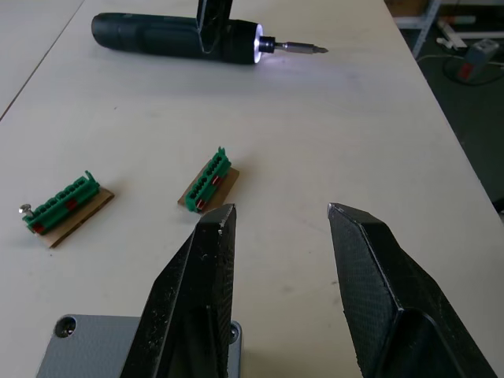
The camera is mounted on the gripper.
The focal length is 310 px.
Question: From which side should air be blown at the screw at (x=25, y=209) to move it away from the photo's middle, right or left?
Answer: right

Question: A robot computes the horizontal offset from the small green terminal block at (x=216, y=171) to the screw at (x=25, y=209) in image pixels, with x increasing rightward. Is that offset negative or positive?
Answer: negative

